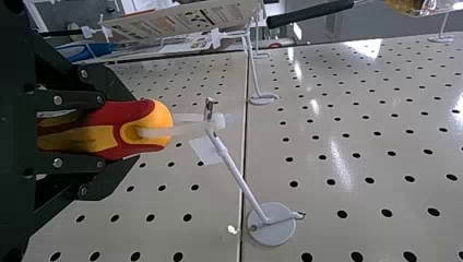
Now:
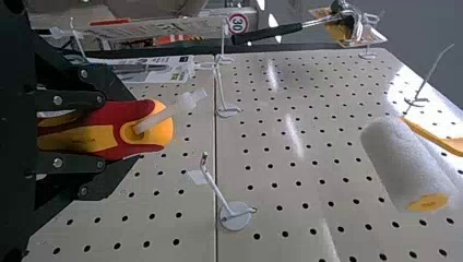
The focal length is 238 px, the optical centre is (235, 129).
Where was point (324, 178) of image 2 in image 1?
[412, 174]
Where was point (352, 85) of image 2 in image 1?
[425, 68]
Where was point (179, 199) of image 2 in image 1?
[191, 197]
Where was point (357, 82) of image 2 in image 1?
[432, 64]
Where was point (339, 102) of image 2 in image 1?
[411, 85]
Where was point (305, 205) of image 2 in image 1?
[385, 212]
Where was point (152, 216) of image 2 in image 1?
[150, 218]
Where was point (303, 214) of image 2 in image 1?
[384, 225]
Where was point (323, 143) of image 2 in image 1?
[399, 129]
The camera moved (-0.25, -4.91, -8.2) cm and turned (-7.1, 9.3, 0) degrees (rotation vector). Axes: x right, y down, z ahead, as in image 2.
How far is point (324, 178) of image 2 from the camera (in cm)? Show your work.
In image 1: (412, 174)
Lens distortion: small
Without the rotation = (412, 174) rotated by (7.1, -9.3, 0) degrees = (356, 141)
Parallax in y = 141 − 178 = -37 px
Pixels from centre = 141 − 129 = 12 px
Depth = (focal length × move down − pixels from centre × move ahead) / parallax = (238 × (-4.91) − 12 × (-8.2)) / (-37) = (-1168.58 − (-98.4)) / (-37) = -1070.18 / (-37) = 28.9 cm
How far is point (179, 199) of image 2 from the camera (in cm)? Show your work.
In image 1: (191, 197)
Lens distortion: small
Without the rotation = (191, 197) rotated by (7.1, -9.3, 0) degrees = (151, 168)
Parallax in y = 168 − 199 = -31 px
Pixels from centre = 168 − 129 = 39 px
Depth = (focal length × move down − pixels from centre × move ahead) / parallax = (238 × (-4.91) − 39 × (-8.2)) / (-31) = (-1168.58 − (-319.8)) / (-31) = -848.78 / (-31) = 27.4 cm
